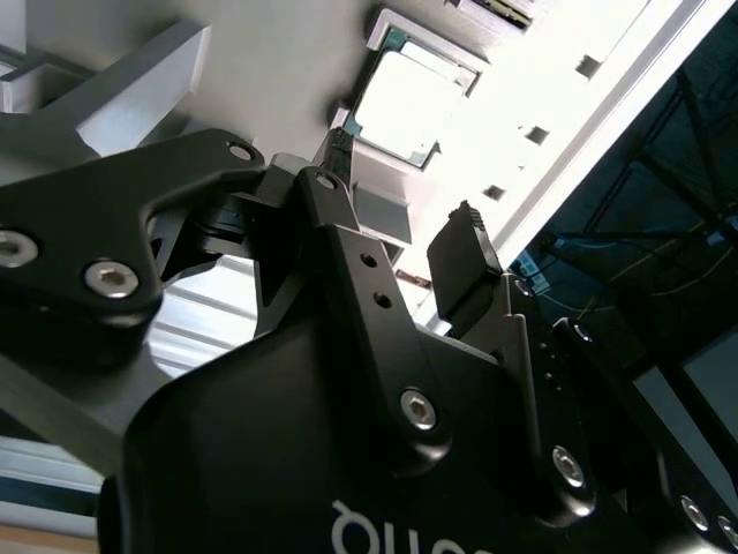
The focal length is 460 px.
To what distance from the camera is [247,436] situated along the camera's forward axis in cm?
6.1

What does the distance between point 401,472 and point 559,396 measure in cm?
4.2

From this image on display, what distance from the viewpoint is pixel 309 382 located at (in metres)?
0.072

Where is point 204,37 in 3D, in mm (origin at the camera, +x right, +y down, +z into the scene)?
(-75, -110, 210)

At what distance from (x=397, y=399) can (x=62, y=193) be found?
6.2cm

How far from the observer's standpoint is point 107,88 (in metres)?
0.137

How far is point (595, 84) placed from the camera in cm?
23.4

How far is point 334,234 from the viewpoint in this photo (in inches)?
3.68

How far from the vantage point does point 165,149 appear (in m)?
0.096

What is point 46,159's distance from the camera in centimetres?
10.3

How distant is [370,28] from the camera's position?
0.204 m

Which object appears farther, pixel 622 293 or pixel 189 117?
pixel 622 293

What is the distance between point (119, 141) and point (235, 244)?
0.072 m

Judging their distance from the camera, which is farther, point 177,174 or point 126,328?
point 177,174

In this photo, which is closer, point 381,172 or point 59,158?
point 59,158

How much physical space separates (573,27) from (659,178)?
106.5 centimetres

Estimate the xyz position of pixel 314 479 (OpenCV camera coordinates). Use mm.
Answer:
(-7, 27, 60)

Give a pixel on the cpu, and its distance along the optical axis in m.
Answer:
(398, 104), 0.218 m
